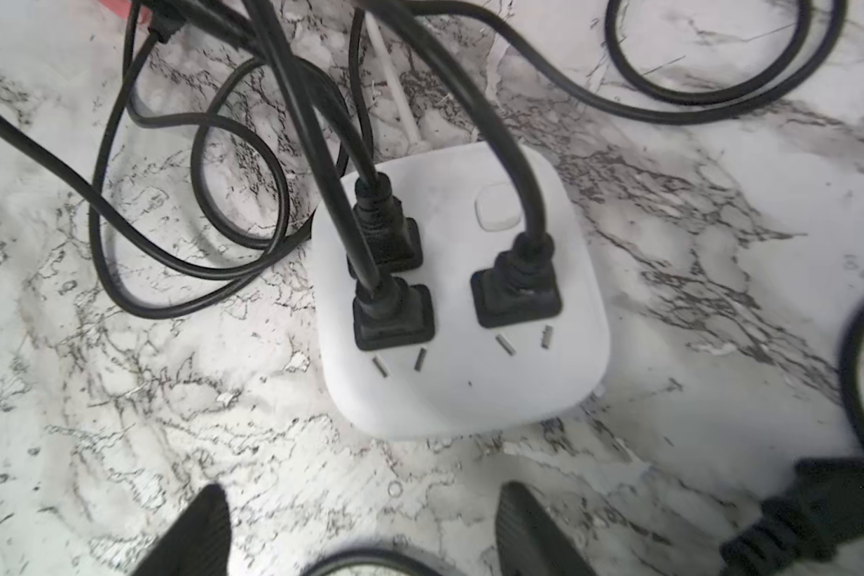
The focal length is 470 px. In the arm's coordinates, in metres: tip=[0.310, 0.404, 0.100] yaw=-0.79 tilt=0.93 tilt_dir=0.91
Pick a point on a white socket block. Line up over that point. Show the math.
White socket block: pixel (460, 305)
Going straight down, the gripper lands at: (407, 508)
Error right in the picture: about 0.023 m
Error up in the picture: about 0.059 m
Picture right, in the arm's axes = (cos(yaw), sin(yaw)) = (cos(-0.79), sin(-0.79)) = (0.704, -0.710)
Picture up, in the arm's axes = (-sin(yaw), cos(yaw)) = (0.710, 0.704)
Move = error right * picture right + error up * picture up = 0.023 * (0.704, -0.710) + 0.059 * (0.710, 0.704) = (0.058, 0.025) m
New position = tip + move = (0.310, 0.404) + (0.058, 0.025) = (0.368, 0.429) m
Length of the move = sqrt(0.058^2 + 0.025^2) = 0.063 m
Lined up before moving (within 0.02 m)? 0.063 >= 0.02, so no
